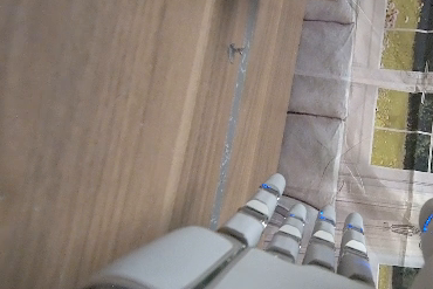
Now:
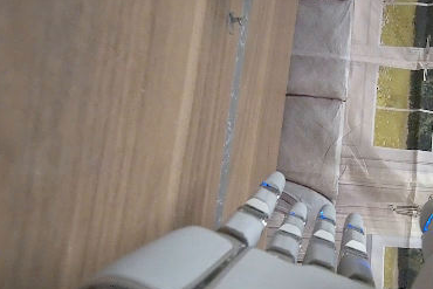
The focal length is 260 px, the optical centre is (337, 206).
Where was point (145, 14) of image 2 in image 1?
[147, 56]
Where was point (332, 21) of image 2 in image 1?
[335, 44]
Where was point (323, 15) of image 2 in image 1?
[326, 38]
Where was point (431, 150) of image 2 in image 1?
[427, 171]
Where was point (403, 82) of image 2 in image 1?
[401, 104]
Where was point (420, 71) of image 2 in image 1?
[418, 95]
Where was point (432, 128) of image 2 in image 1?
[429, 149]
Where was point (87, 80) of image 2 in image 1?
[88, 121]
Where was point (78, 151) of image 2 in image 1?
[76, 186]
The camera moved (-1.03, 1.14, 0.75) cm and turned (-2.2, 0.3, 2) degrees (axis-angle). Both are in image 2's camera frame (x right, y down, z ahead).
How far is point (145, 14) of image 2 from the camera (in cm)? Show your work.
In image 1: (147, 56)
Lens distortion: small, but non-square pixels can throw off triangulation
Depth ~ 12.5 cm
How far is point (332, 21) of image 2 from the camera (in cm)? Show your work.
In image 1: (335, 44)
Lens distortion: small, but non-square pixels can throw off triangulation
Depth ~ 52.5 cm
